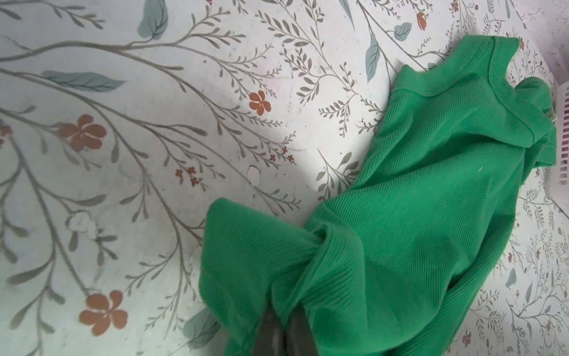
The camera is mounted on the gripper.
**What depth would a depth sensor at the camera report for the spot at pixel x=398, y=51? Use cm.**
23.0

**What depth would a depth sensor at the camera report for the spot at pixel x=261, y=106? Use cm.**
16.1

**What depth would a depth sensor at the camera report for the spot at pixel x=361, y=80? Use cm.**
20.6

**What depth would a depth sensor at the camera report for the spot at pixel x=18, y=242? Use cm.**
10.6

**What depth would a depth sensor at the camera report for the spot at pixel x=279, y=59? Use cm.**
16.7

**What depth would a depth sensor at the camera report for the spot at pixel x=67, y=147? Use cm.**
11.4

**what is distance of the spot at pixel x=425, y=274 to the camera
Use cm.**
20.8

